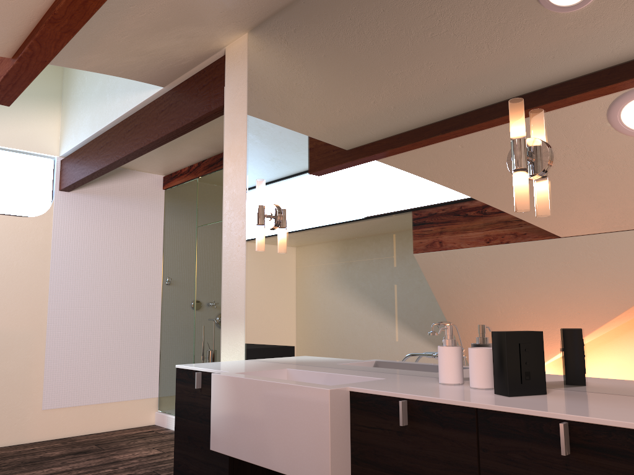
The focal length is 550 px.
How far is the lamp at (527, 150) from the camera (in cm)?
158.8
